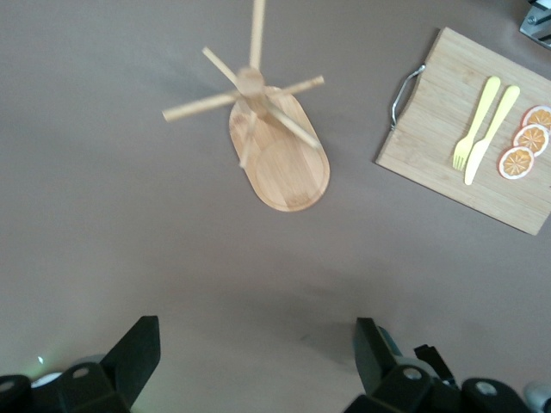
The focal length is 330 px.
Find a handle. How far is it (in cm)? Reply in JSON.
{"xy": [494, 82], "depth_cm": 54.3}
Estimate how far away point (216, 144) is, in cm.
57.7
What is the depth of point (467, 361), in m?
0.68
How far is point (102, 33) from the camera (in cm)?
53.6
